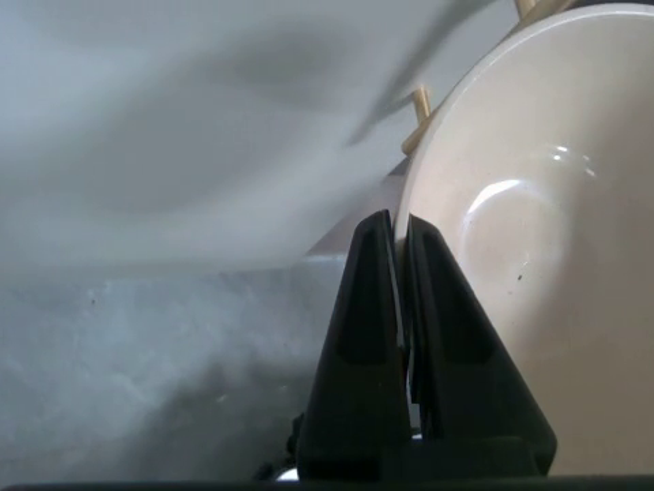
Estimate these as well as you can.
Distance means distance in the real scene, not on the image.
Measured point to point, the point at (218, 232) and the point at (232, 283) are 0.298 m apart.
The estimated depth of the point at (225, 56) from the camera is 0.221 m.
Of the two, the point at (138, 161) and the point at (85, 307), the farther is the point at (85, 307).
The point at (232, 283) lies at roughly 0.790 m from the camera.
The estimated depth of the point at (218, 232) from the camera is 0.507 m.
